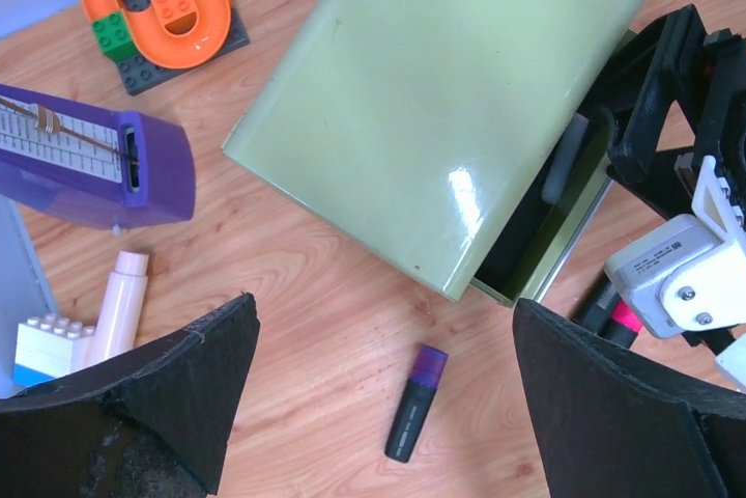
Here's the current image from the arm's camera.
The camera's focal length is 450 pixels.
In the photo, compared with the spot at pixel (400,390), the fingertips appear higher.
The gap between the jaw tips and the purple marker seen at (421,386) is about 26.8 centimetres.
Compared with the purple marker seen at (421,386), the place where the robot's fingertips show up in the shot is higher.
